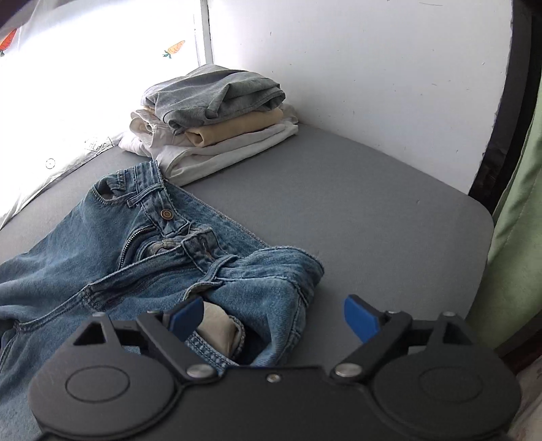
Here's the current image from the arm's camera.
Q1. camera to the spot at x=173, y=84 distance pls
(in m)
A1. 0.359

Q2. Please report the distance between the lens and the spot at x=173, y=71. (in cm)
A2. 54.1

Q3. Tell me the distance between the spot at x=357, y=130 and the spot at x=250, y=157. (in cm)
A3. 21.4

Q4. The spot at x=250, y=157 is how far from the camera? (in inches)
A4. 16.6

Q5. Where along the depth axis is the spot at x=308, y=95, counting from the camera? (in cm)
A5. 47.3

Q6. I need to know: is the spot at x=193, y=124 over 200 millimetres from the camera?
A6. yes

